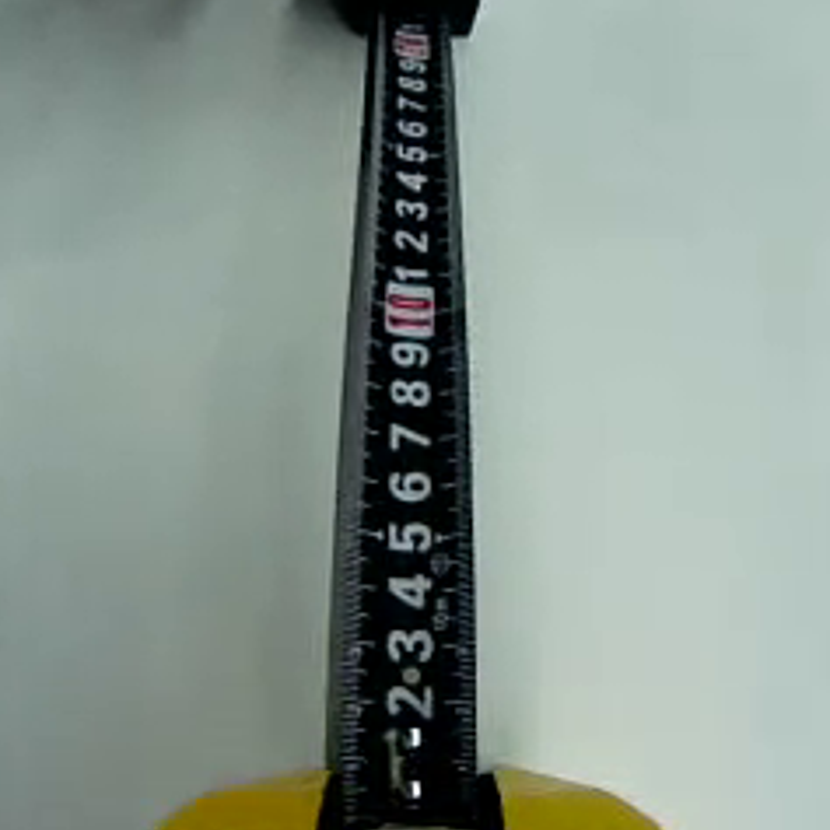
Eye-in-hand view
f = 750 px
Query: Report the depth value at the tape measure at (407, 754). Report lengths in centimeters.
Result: 11.2 centimeters
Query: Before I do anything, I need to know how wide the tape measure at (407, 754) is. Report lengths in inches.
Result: 0.9 inches
